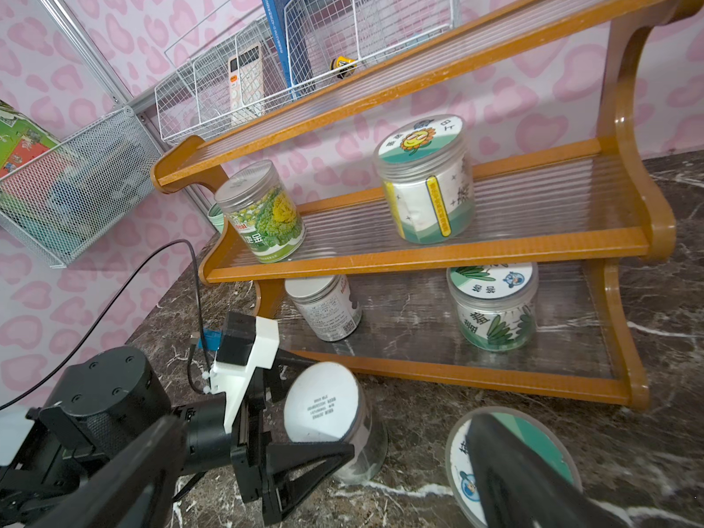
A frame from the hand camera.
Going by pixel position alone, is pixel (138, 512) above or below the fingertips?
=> Below.
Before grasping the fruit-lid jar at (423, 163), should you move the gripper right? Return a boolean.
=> True
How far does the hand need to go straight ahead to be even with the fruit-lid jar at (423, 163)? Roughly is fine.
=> 0.20 metres.
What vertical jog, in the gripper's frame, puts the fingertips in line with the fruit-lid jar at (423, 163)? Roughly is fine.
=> 0.05 metres up.
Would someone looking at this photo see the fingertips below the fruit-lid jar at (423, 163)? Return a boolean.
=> True.
